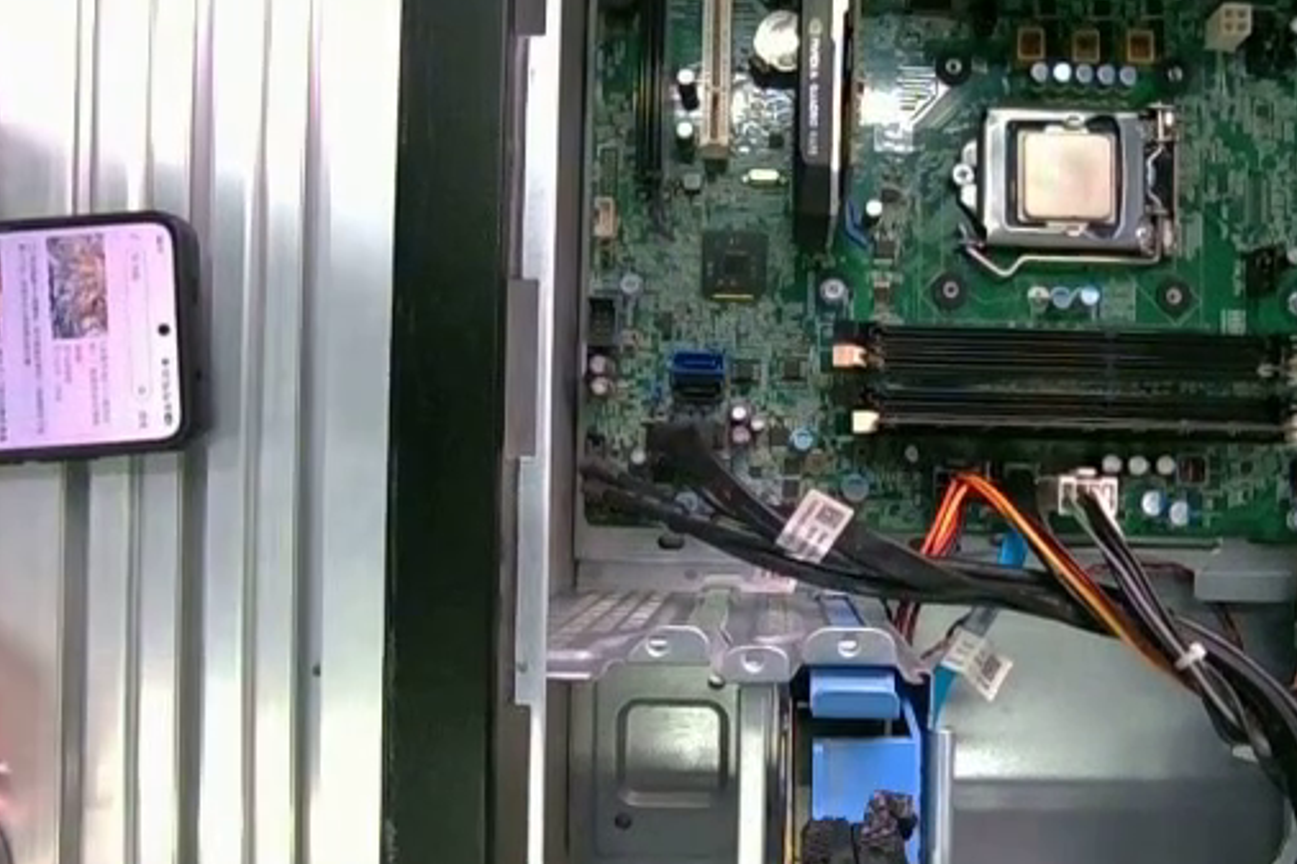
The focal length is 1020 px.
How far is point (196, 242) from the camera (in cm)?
34.5
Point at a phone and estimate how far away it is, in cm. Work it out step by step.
Location: (83, 298)
Opposite edges: (85, 216), (85, 455)
Span in pixels = 455 - 216 = 239 px
Physical span ≈ 7.9 cm
Depth = focal length · physical span / span in pixels = 1020 · 7.9 / 239 = 33.7 cm
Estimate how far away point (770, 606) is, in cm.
25.8
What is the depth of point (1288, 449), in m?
0.339
